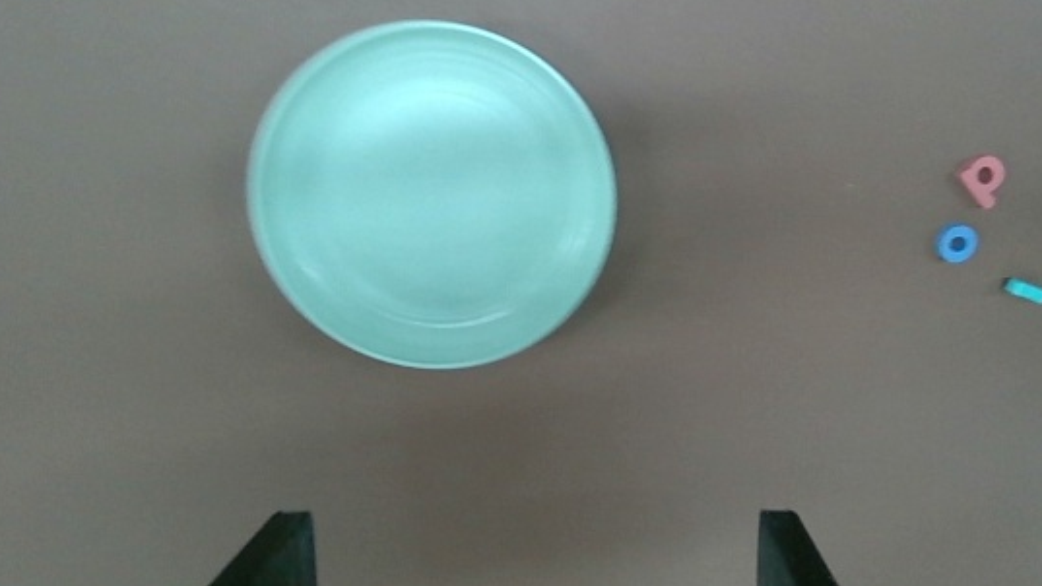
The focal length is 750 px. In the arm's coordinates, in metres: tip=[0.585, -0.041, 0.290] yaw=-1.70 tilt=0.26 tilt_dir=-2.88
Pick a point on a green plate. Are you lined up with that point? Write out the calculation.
Green plate: at (431, 175)
Spot straight below the gripper: (517, 192)
Gap right in the image ≈ -0.049 m
Gap up in the image ≈ 0.013 m
Image right, in the arm's axes = (cos(yaw), sin(yaw)) = (cos(-1.70), sin(-1.70)) = (-0.129, -0.992)
Image up, in the arm's axes = (-sin(yaw), cos(yaw)) = (0.992, -0.129)
Move = gap right × image right + gap up × image up = -0.049 × (-0.129, -0.992) + 0.013 × (0.992, -0.129) = (0.019, 0.047) m
Target = tip + move = (0.585, -0.041) + (0.019, 0.047) = (0.604, 0.006) m
Length of the move = √(0.019² + 0.047²) = 0.051 m
Lined up (within 0.02 m)? 0.051 ≥ 0.02, so no
